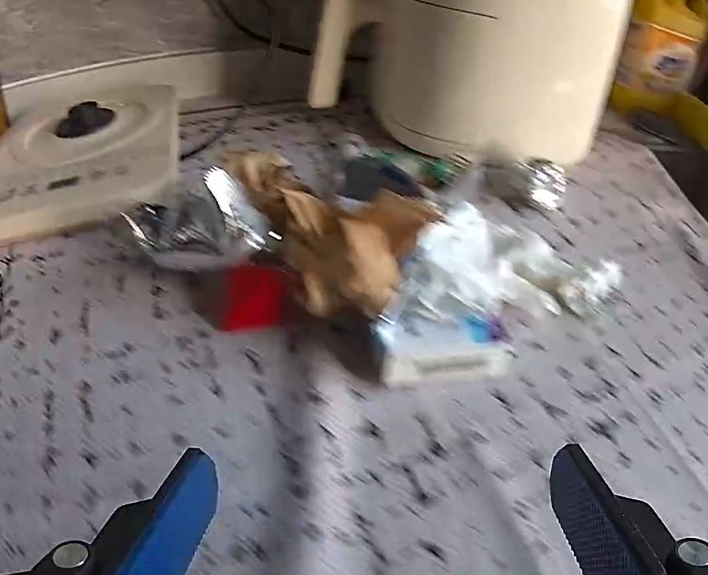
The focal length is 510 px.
[request] I need to know which is nearer the camera, the cream air fryer at x=505, y=16 or the barcode at x=448, y=361.
[reply] the barcode
[request] I'd like to know the distance between the barcode at x=448, y=361 and the foil ball at x=534, y=180. A rough figure will do.
[reply] 193mm
[request] Are the camera and the point at x=520, y=5 separated by more than 150mm? (yes/no)
[reply] yes
[request] What depth does the camera see the point at x=570, y=238 at? A rough figure will do.
[reply] 358mm
[request] depth from camera for the foil ball at x=534, y=180
A rough figure will do.
[reply] 361mm
[request] How far into the scene is the cream scale at x=86, y=164, counting from the camera? A rough figure will do.
[reply] 338mm
[request] Distance of the red scrap at x=250, y=299 relative to the point at x=6, y=84? A rough figure will do.
[reply] 441mm
